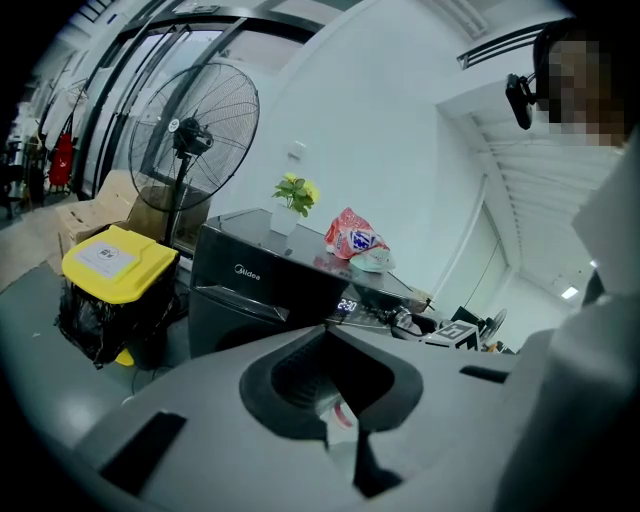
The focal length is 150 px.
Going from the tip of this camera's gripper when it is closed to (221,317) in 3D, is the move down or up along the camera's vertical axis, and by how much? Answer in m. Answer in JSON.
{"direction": "down", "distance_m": 0.073}

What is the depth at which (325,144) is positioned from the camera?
0.852 meters

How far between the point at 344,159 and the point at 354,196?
26.1 centimetres

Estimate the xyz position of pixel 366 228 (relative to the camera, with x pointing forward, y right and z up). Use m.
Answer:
(0.505, 0.152, 0.087)

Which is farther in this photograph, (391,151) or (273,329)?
(391,151)

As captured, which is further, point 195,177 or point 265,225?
point 195,177

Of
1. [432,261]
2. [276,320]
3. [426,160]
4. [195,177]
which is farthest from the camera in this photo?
[432,261]

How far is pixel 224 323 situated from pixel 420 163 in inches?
60.83

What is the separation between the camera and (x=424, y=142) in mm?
954

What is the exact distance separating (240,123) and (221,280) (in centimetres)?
103.6

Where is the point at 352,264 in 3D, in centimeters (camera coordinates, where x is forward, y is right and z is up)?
(42.2, 8.5, -3.1)

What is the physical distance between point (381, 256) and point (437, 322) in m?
0.223

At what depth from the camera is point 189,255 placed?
109.4 centimetres

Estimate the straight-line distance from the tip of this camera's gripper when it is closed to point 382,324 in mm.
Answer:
301

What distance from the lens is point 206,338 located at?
0.261 metres

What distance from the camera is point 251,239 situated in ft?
0.819

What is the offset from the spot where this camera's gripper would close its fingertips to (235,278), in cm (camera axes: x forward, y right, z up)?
(13.0, -15.9, 1.0)

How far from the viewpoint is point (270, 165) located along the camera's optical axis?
0.835m

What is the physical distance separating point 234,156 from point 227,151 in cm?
6.0

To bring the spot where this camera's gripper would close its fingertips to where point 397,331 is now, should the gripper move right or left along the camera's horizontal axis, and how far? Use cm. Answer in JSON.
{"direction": "right", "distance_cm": 17.3}

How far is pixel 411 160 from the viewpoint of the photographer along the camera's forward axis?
99.0 centimetres

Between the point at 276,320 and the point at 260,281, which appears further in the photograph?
the point at 276,320

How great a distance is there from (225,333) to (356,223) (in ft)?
1.583

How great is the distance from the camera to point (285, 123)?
75.7cm

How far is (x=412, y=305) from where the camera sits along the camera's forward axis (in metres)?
0.364

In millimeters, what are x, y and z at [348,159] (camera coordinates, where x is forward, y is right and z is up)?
(912, 175, 635)

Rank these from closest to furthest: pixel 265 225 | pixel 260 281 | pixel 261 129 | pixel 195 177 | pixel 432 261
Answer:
pixel 260 281
pixel 265 225
pixel 261 129
pixel 195 177
pixel 432 261
